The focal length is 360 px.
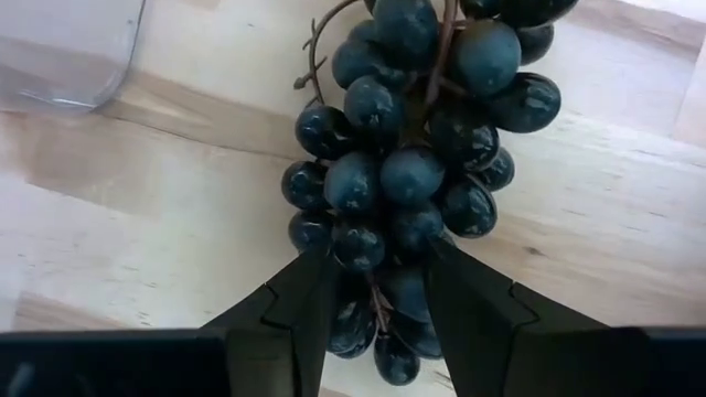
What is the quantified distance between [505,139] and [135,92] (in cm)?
14.9

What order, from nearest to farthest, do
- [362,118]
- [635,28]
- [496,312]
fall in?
[496,312] < [362,118] < [635,28]

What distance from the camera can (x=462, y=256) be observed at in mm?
90

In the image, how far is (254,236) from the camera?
14.3cm

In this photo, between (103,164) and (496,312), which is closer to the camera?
(496,312)

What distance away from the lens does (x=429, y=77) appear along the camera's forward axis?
0.336 ft

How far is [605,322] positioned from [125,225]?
0.636 feet

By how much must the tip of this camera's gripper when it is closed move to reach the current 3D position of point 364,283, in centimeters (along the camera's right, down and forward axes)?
(-0.6, 0.9, 0.1)

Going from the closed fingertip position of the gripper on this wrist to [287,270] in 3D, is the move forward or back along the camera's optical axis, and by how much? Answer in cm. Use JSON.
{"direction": "back", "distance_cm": 2.8}

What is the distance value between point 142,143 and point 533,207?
157 mm

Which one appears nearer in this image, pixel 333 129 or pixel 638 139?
pixel 333 129

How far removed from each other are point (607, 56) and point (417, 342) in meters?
0.13

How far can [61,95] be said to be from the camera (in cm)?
14.6

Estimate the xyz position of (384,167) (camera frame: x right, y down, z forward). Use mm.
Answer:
(9, -8, 99)

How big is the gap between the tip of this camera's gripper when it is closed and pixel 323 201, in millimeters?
25

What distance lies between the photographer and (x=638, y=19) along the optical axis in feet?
0.43

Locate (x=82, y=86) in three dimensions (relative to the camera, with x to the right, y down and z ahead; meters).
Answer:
(-0.110, -0.045, 0.146)

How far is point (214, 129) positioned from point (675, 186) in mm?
178

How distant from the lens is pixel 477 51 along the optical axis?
9.2 centimetres

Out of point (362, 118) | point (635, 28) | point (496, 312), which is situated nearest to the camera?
point (496, 312)

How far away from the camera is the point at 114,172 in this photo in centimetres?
14.6

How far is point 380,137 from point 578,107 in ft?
0.29

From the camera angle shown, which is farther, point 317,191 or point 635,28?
point 635,28

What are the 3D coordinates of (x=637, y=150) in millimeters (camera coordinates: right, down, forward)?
(108, -17, 134)

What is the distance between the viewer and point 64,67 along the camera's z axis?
146mm

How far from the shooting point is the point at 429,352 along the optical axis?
4.43 inches

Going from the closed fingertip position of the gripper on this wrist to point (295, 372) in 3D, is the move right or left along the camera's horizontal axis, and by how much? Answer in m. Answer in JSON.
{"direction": "left", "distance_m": 0.020}
